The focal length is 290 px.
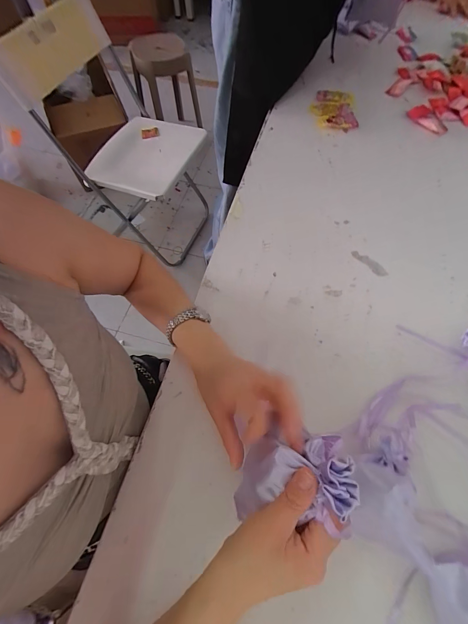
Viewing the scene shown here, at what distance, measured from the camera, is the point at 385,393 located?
1.272 ft

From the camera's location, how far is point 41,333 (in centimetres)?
20.4

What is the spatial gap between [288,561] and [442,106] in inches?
34.31

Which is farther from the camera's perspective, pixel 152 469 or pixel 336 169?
pixel 336 169

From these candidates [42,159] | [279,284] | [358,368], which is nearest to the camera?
[358,368]

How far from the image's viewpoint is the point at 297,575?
208 mm

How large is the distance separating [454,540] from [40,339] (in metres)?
0.46

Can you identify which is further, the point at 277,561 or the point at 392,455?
the point at 392,455

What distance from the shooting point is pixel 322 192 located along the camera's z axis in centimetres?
56.2

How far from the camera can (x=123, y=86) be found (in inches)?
66.10

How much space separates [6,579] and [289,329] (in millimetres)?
370

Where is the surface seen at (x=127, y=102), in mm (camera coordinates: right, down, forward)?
(-645, -1271, 1757)

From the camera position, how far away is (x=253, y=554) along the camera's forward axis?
8.57 inches

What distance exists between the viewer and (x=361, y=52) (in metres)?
0.76

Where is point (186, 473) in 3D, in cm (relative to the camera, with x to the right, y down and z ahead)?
(-5.7, 19.6, 35.0)

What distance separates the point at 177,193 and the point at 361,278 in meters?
1.32

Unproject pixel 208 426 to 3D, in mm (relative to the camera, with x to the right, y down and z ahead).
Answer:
(-33, 149, 375)

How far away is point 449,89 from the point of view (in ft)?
2.15

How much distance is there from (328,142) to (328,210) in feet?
0.64

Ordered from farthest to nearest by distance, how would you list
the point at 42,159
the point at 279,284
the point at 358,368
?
the point at 42,159
the point at 279,284
the point at 358,368

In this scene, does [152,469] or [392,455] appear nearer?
[392,455]

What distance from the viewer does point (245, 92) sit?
61.7 centimetres

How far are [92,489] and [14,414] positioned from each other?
113mm
